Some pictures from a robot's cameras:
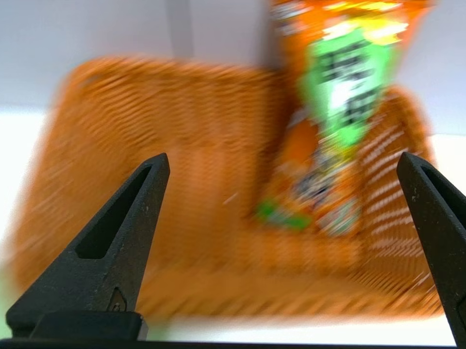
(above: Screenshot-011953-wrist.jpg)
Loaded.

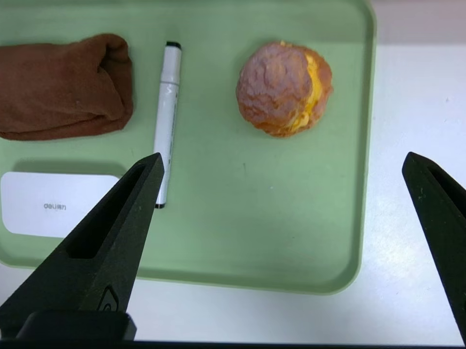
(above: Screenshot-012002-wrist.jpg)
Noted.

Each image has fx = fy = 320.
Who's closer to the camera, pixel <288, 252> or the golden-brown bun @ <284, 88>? the golden-brown bun @ <284, 88>
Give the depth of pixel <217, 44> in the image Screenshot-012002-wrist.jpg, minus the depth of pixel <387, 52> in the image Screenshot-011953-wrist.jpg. 88 millimeters
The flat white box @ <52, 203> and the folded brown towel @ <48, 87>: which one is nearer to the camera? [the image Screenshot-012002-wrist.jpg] the folded brown towel
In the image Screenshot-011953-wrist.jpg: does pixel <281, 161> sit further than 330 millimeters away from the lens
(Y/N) N
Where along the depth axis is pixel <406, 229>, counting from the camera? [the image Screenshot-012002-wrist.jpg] 269 millimeters
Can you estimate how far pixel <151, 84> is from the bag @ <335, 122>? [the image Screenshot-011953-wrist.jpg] 160 millimeters
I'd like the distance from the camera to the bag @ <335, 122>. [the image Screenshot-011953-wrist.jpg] 203 millimeters
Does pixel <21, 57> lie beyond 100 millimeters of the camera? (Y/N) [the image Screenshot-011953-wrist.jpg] Y
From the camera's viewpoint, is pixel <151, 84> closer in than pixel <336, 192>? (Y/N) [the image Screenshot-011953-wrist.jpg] N
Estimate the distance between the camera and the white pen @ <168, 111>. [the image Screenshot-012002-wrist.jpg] 288 millimeters
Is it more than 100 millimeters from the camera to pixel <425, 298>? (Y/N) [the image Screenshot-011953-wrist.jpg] Y
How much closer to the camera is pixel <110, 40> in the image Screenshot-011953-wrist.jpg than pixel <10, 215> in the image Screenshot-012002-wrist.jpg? 60 millimeters
